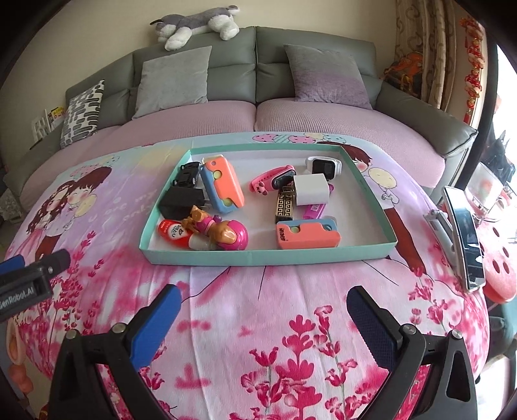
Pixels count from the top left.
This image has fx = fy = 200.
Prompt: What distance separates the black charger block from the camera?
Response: 24.0 cm.

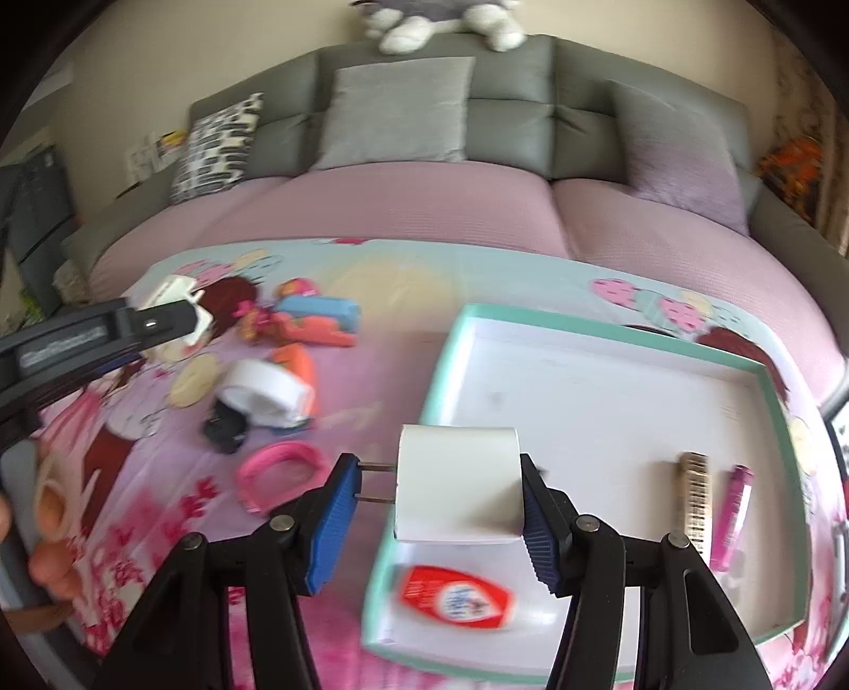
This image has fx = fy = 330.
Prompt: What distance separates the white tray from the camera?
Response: 21.7 cm.

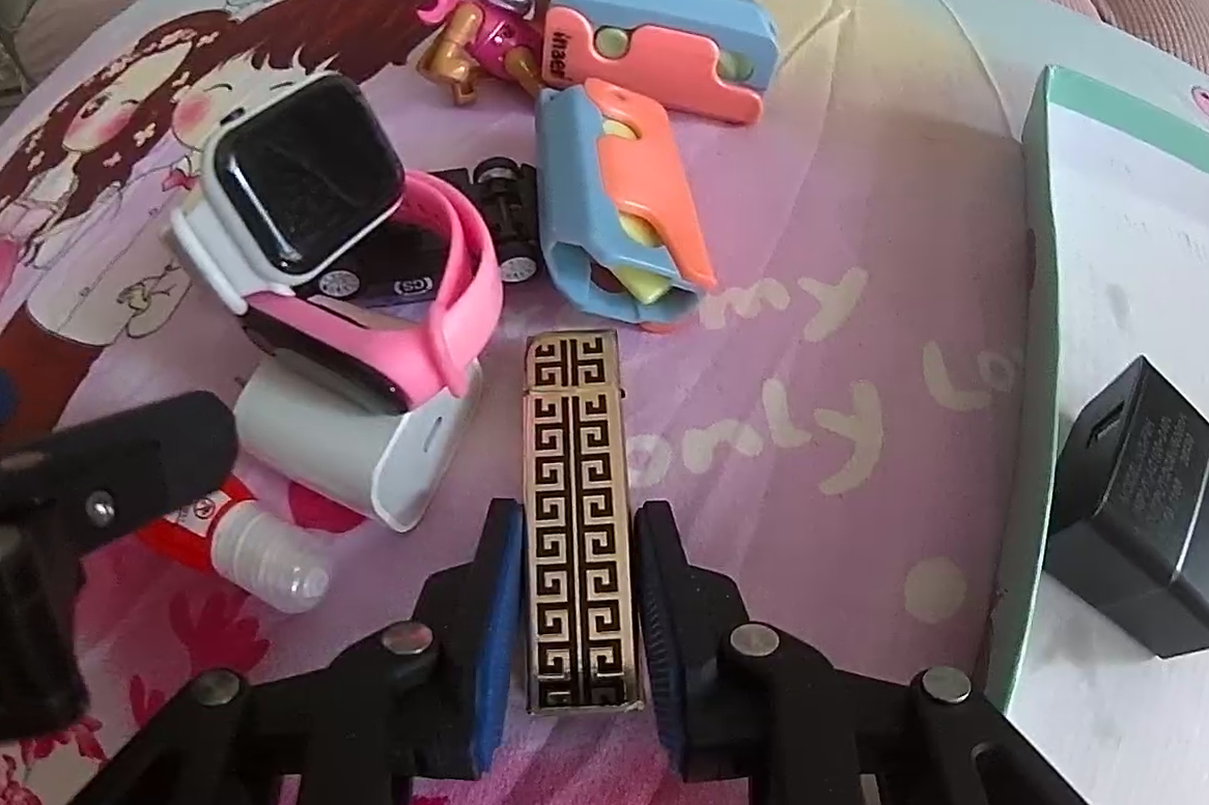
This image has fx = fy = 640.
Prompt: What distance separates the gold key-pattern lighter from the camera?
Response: 11.7 cm.

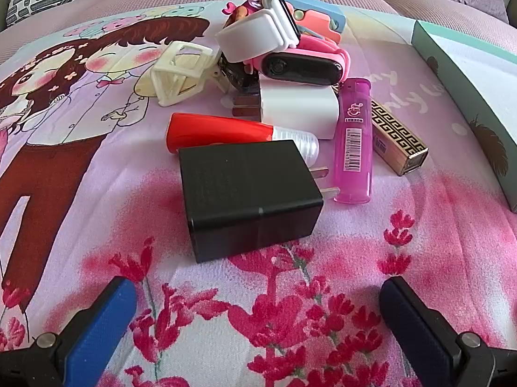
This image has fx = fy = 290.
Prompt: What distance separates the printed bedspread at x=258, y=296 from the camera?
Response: 10.3 cm.

